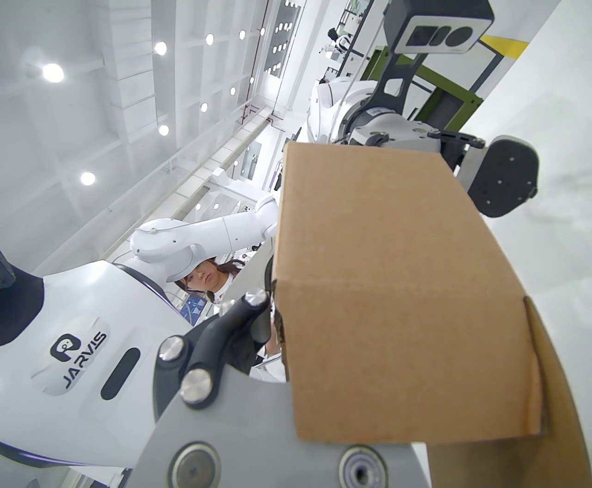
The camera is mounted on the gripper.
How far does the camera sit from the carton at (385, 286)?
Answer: The carton at (385, 286) sits about 6.5 centimetres away.
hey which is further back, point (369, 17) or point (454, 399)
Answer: Farther: point (369, 17)
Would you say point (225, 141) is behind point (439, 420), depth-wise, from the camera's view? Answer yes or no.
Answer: Yes.
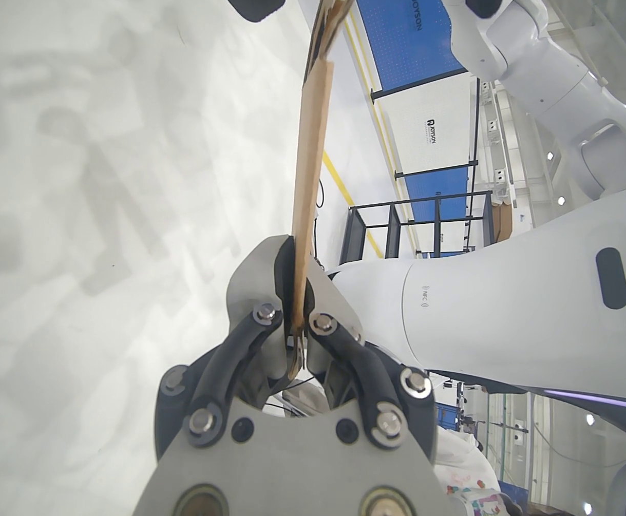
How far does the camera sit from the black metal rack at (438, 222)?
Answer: The black metal rack at (438, 222) sits about 190.3 centimetres away.
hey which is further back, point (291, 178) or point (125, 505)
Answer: Farther: point (291, 178)
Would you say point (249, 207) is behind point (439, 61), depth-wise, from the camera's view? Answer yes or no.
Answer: No.
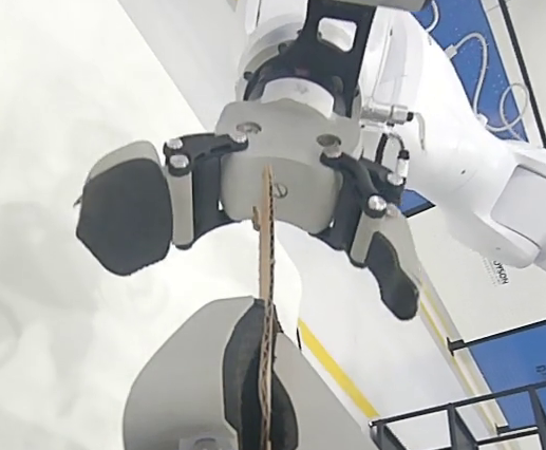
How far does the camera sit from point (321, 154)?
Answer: Point (321, 154) sits about 24.2 centimetres away.
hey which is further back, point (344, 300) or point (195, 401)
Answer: Farther: point (344, 300)
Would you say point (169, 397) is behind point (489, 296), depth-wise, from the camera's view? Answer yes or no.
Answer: No.
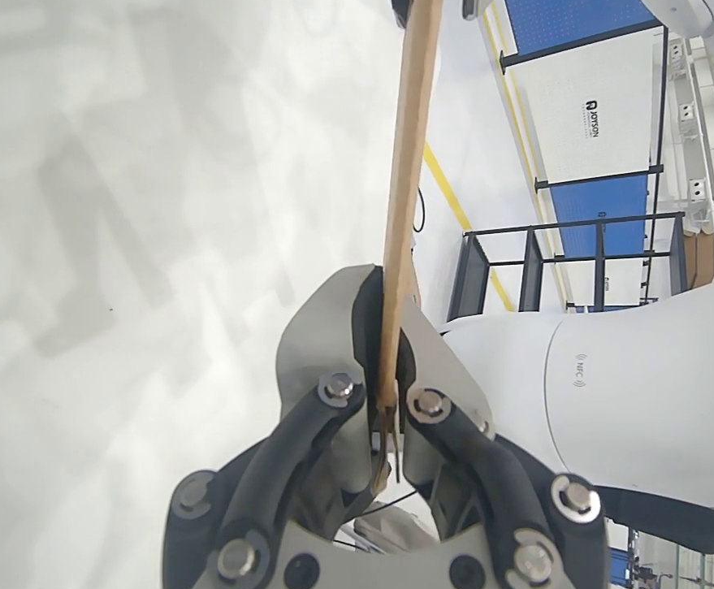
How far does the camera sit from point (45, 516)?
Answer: Point (45, 516) sits about 18.0 centimetres away.
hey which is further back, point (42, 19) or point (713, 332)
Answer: Farther: point (713, 332)
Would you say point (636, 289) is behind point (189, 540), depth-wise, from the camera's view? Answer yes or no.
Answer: Yes.
